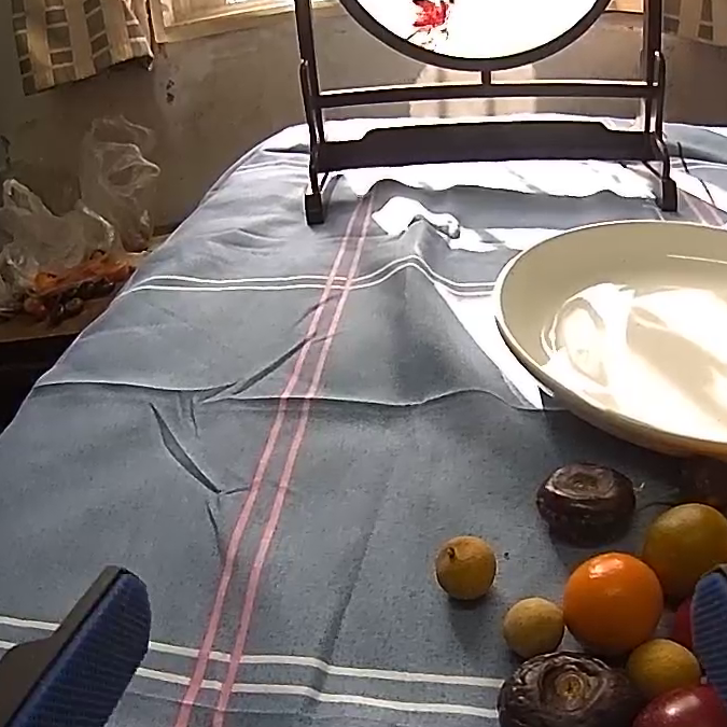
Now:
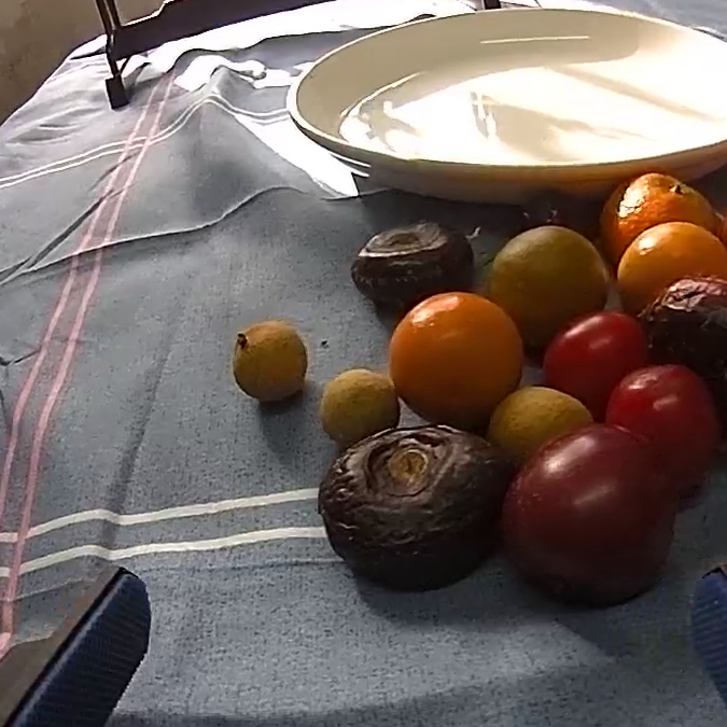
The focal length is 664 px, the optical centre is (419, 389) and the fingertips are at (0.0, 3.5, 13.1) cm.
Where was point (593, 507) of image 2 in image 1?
out of view
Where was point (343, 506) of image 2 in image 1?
[520, 709]
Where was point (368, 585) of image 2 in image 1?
out of view
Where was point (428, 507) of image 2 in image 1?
[580, 722]
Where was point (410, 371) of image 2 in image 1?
[579, 610]
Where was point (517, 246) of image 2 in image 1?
[673, 519]
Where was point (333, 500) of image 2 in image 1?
[513, 703]
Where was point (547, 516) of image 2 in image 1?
out of view
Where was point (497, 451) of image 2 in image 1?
[632, 689]
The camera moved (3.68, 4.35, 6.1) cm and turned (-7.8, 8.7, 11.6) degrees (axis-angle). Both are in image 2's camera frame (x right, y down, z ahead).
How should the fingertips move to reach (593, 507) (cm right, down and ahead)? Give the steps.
In image 1: out of view, so can't triangulate
Depth ≈ 12.8 cm
Right of the camera ≈ 3.5 cm
Down from the camera ≈ 2.4 cm
Offset = (right, down, depth) - fingertips = (3.5, 2.4, 12.8) - (0.0, 3.5, 13.1) = (3.5, -1.1, -0.3) cm
If I closed now, would that point be between the fingertips? maybe
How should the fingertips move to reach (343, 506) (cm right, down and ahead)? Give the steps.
In image 1: (520, 709)
Lens distortion: too large to triangulate
Depth ≈ 15.0 cm
Right of the camera = (x - centre x) * depth / focal length = (343 - 419) * 15.0 / 664 = -1.7 cm
Down from the camera = (y - centre y) * depth / focal length = (506 - 389) * 15.0 / 664 = 2.6 cm
Offset = (right, down, depth) - fingertips = (-1.7, 2.6, 15.0) - (0.0, 3.5, 13.1) = (-1.7, -0.9, 1.9) cm
If I closed now, would that point be between the fingertips? no
